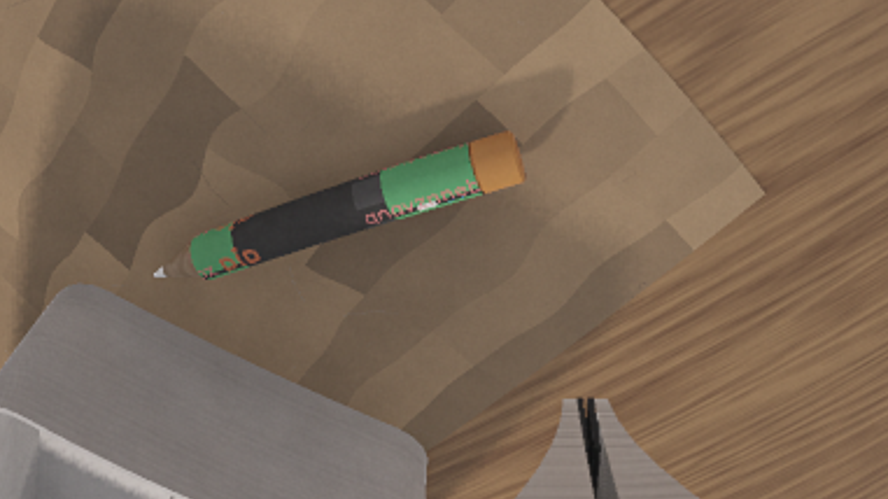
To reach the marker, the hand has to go left.
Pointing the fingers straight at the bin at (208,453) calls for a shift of 13 cm left and 8 cm down.
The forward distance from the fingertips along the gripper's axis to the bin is 8 cm.
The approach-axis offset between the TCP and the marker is 11 cm.
